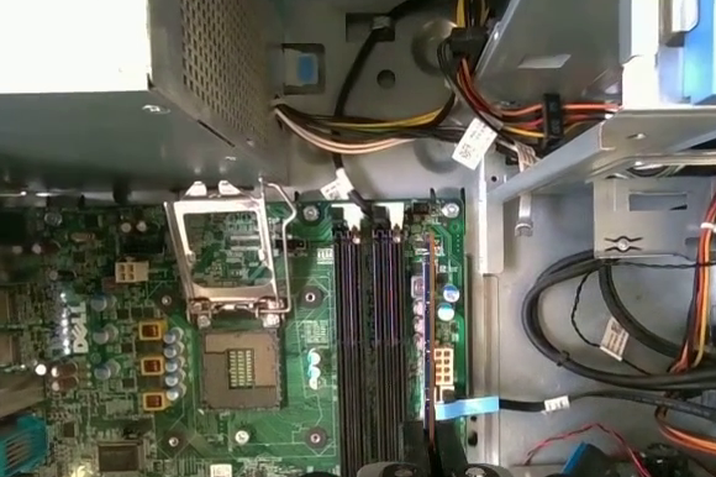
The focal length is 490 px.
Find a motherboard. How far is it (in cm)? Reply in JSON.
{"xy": [177, 415], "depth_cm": 25.6}
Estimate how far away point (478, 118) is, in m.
0.211
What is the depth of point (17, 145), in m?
0.155
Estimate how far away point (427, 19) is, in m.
0.256
